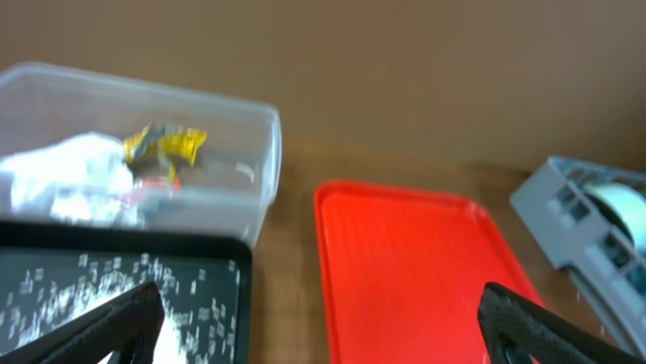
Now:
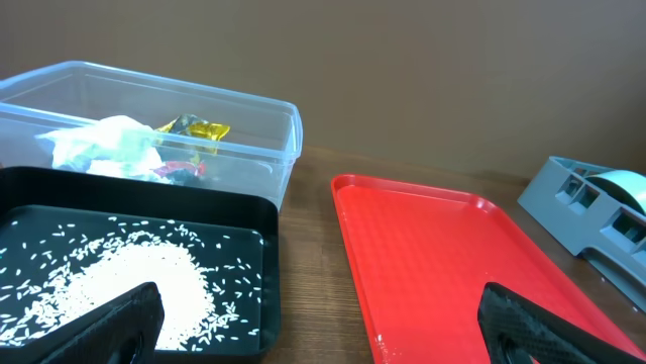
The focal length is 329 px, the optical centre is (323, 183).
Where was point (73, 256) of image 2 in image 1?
[43, 311]
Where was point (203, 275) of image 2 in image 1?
[177, 323]
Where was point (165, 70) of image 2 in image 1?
[134, 63]
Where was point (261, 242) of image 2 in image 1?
[237, 277]
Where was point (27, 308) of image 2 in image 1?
out of view
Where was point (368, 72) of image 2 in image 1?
[360, 65]
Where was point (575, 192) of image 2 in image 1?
[568, 204]
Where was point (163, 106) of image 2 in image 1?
[132, 114]
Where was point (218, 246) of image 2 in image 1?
[193, 286]
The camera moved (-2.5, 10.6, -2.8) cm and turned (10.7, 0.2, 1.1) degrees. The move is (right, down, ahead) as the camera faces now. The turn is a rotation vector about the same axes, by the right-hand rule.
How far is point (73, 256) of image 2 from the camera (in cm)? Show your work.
In image 1: (43, 311)
Lens distortion: small
Corrected for the turn = (43, 311) rotated by (-10.7, -0.2, -1.1) degrees = (16, 395)
Parallax in y = 395 - 256 = 139 px
Pixels from centre = 395 - 183 = 212 px
Depth = (focal length * move down - pixels from centre * move ahead) / parallax = (329 * 10.6 - 212 * (-2.8)) / 139 = (3487.4 - (-593.6)) / 139 = 4081 / 139 = 29.4 cm
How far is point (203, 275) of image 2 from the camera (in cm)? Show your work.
In image 1: (177, 323)
Lens distortion: small
Corrected for the turn = (177, 323) rotated by (-10.7, -0.2, -1.1) degrees = (163, 406)
Parallax in y = 406 - 275 = 131 px
Pixels from centre = 406 - 183 = 223 px
Depth = (focal length * move down - pixels from centre * move ahead) / parallax = (329 * 10.6 - 223 * (-2.8)) / 131 = (3487.4 - (-624.4)) / 131 = 4111.8 / 131 = 31.4 cm
